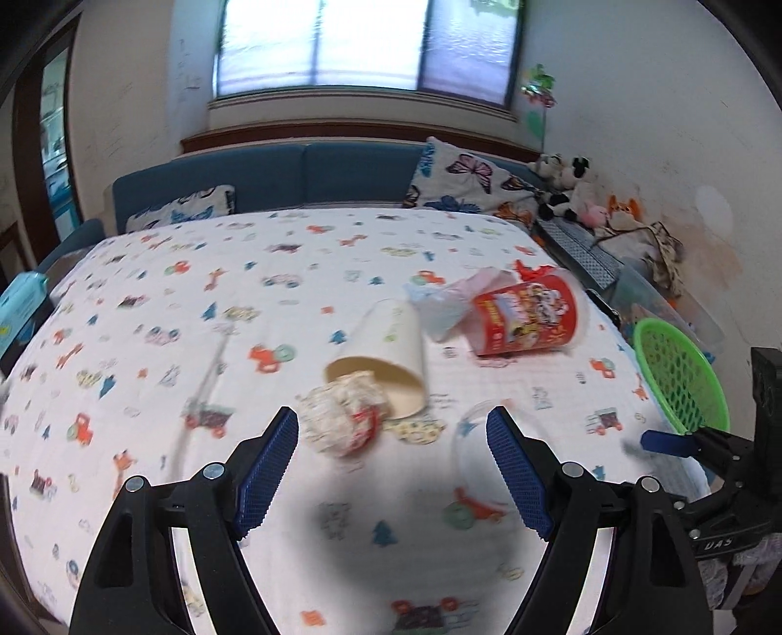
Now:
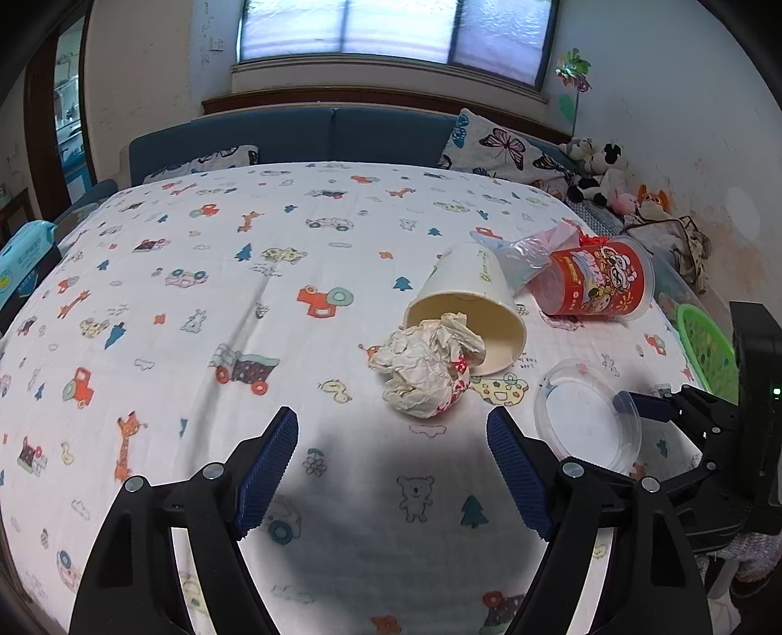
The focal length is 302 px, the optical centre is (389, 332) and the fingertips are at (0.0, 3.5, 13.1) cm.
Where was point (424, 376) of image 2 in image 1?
[330, 426]
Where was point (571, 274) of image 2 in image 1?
[491, 317]
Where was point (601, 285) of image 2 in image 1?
[526, 324]
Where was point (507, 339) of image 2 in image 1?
[417, 388]
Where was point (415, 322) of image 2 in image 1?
[334, 377]
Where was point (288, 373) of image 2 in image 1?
[240, 420]
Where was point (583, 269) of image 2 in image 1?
[505, 311]
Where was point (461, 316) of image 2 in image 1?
[368, 373]
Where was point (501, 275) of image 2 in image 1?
[414, 329]
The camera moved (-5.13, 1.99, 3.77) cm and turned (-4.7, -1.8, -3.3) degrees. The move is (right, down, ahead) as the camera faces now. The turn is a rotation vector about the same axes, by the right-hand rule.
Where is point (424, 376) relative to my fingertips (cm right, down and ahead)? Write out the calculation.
In image 1: (330, 426)
Lens distortion: small
Corrected for the turn = (330, 426) rotated by (4.7, 1.8, 3.3) degrees = (336, 396)
Disparity in x = 336 - 424 = -88 px
Pixels from centre = 336 - 389 = -53 px
Depth = (focal length * move right - pixels from centre * move ahead) / disparity = (302 * (-5.13) - (-53) * 3.77) / (-88) = (-1549.26 - (-199.81)) / (-88) = -1349.45 / (-88) = 15.3 cm
Right of the camera = (x - centre x) * depth / focal length = (424 - 389) * 15.3 / 302 = 1.8 cm
Down from the camera = (y - centre y) * depth / focal length = (376 - 332) * 15.3 / 302 = 2.2 cm
Offset = (right, down, depth) - fingertips = (1.8, 2.2, 15.3) - (0.0, 3.5, 13.1) = (1.8, -1.3, 2.2) cm
Between the fingers? no
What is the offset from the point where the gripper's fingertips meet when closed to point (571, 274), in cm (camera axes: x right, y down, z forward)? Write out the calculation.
In image 1: (491, 317)
Lens distortion: too large to triangulate
Estimated depth ~ 21.6 cm
Right of the camera ~ 15.2 cm
Down from the camera ~ -4.9 cm
Offset = (right, down, depth) - fingertips = (15.2, -4.9, 21.6) - (0.0, 3.5, 13.1) = (15.2, -8.4, 8.5) cm
Between the fingers? no
